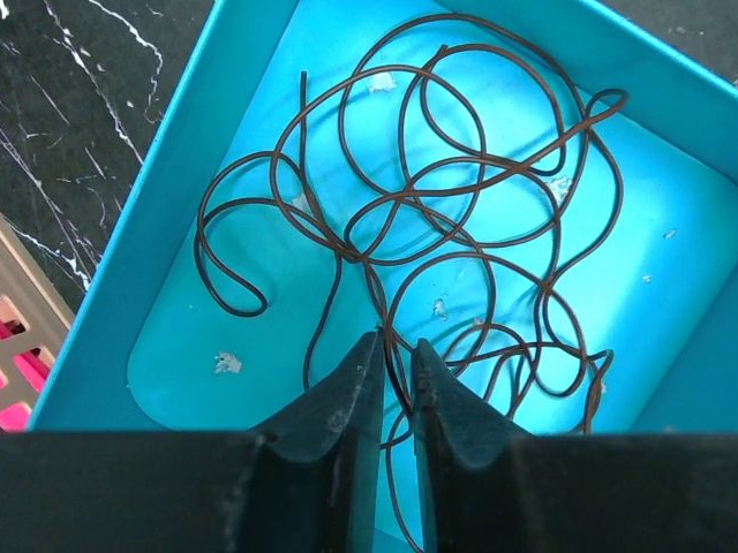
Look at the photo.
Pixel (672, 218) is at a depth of 17.3 cm.
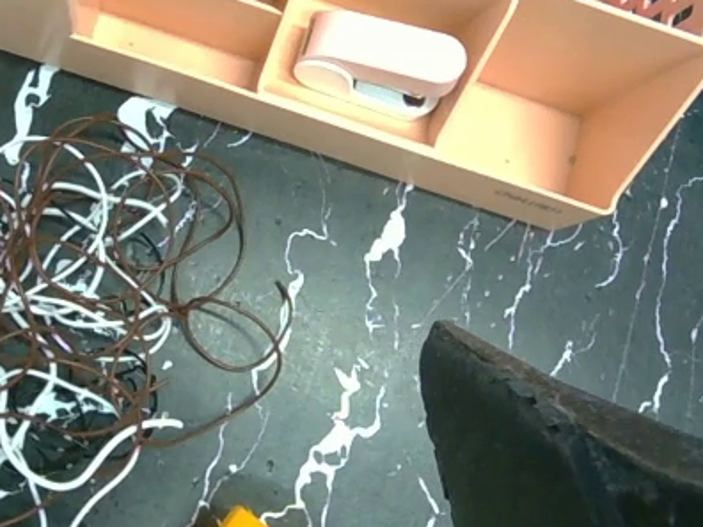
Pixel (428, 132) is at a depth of 35.0 cm.
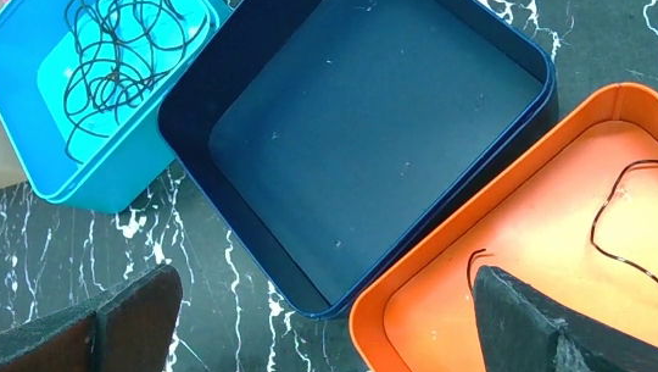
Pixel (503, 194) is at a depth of 28.6 cm.
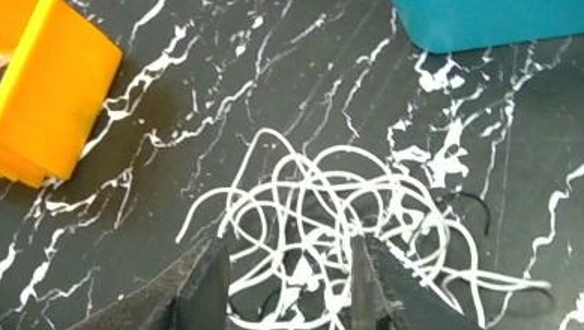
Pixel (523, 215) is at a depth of 30.7 cm.
